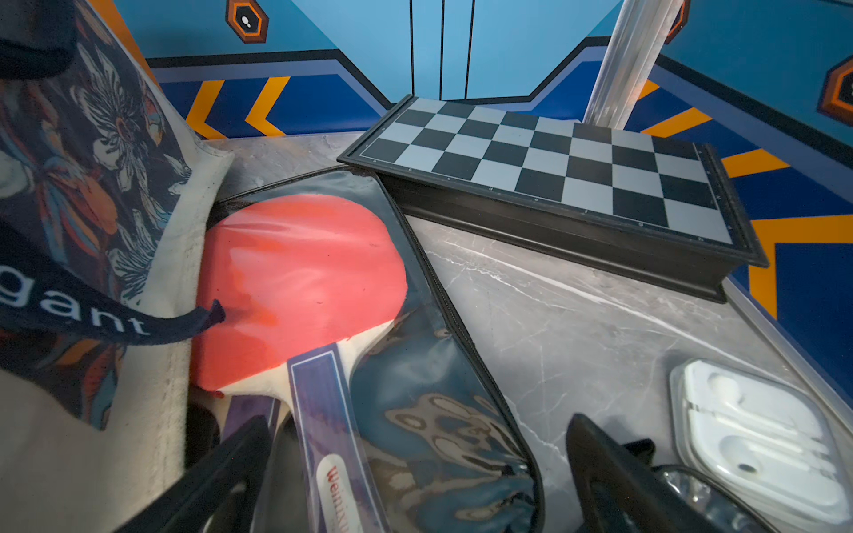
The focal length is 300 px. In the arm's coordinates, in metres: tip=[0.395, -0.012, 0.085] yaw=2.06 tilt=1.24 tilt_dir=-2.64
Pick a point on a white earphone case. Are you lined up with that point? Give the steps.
White earphone case: pixel (758, 438)
Going straight down, the gripper lands at: (421, 469)
Offset right in the image ≈ 0.167 m
Offset up in the image ≈ 0.015 m
Image right, in the arm's axes = (cos(yaw), sin(yaw)) = (cos(2.06), sin(2.06)) = (-0.470, 0.883)
Image up, in the arm's axes = (-sin(yaw), cos(yaw)) = (-0.883, -0.470)
Move = offset right · image right + offset up · image up = 0.167 · (-0.470, 0.883) + 0.015 · (-0.883, -0.470) = (-0.092, 0.140) m
Goal = tip + move = (0.395, -0.012) + (-0.092, 0.140) = (0.303, 0.128) m
Distance to move = √((-0.092)² + 0.140²) = 0.168 m
Lined up (within 0.02 m)? 0.168 ≥ 0.02, so no
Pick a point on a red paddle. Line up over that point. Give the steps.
Red paddle: pixel (300, 276)
Going straight down, the gripper lands at: (421, 469)
Offset right in the image ≈ -0.083 m
Offset up in the image ≈ 0.104 m
Image right, in the arm's axes = (cos(yaw), sin(yaw)) = (cos(2.06), sin(2.06)) = (-0.470, 0.883)
Image up, in the arm's axes = (-sin(yaw), cos(yaw)) = (-0.883, -0.470)
Move = offset right · image right + offset up · image up = -0.083 · (-0.470, 0.883) + 0.104 · (-0.883, -0.470) = (-0.053, -0.122) m
Goal = tip + move = (0.395, -0.012) + (-0.053, -0.122) = (0.342, -0.134) m
Distance to move = √((-0.053)² + (-0.122)²) = 0.133 m
Lined up before moving (within 0.02 m)? 0.133 ≥ 0.02, so no
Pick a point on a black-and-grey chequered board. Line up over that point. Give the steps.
Black-and-grey chequered board: pixel (554, 170)
Going straight down, the gripper lands at: (421, 469)
Offset right in the image ≈ 0.116 m
Offset up in the image ≈ 0.203 m
Image right, in the arm's axes = (cos(yaw), sin(yaw)) = (cos(2.06), sin(2.06)) = (-0.470, 0.883)
Image up, in the arm's axes = (-sin(yaw), cos(yaw)) = (-0.883, -0.470)
Move = offset right · image right + offset up · image up = 0.116 · (-0.470, 0.883) + 0.203 · (-0.883, -0.470) = (-0.234, 0.007) m
Goal = tip + move = (0.395, -0.012) + (-0.234, 0.007) = (0.161, -0.005) m
Distance to move = √((-0.234)² + 0.007²) = 0.234 m
Lined up before moving (within 0.02 m)? 0.234 ≥ 0.02, so no
